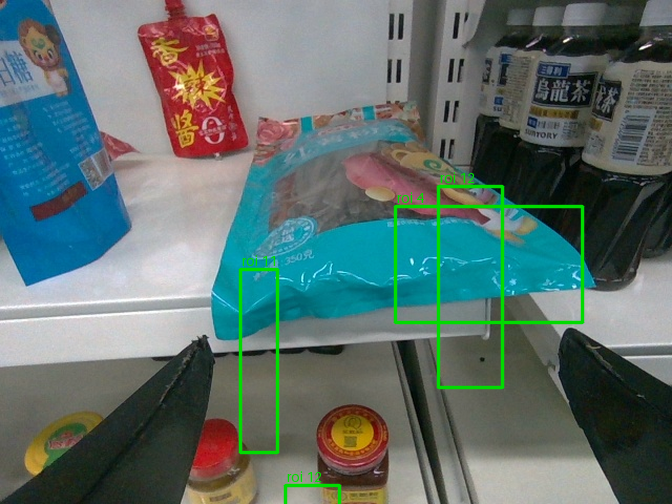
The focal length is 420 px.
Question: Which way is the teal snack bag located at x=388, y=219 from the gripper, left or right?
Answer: Right, no doubt.

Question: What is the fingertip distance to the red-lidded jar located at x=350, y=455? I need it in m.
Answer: 0.313 m in a straight line.

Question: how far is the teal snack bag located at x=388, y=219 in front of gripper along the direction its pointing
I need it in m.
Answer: About 0.154 m along the axis.

